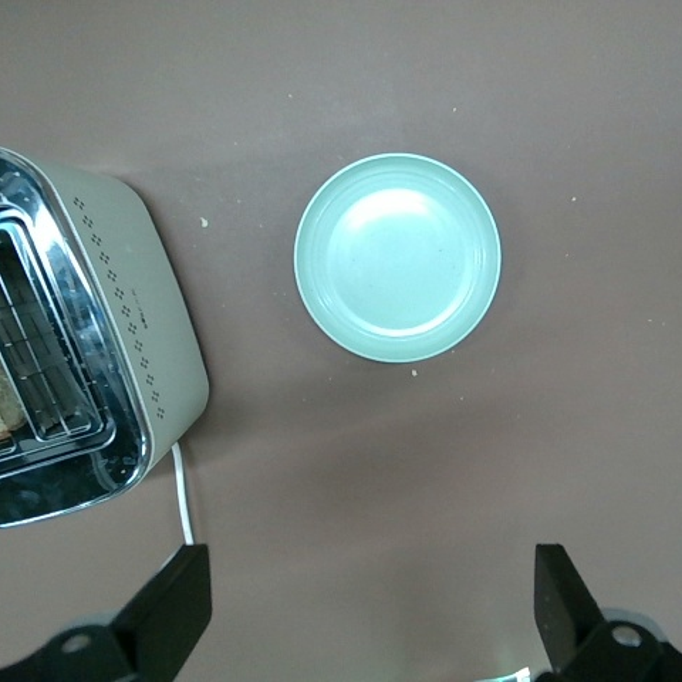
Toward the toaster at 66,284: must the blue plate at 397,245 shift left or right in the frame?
Left.

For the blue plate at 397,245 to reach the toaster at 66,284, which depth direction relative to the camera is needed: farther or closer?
Closer.

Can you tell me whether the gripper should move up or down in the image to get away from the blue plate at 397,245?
Down.

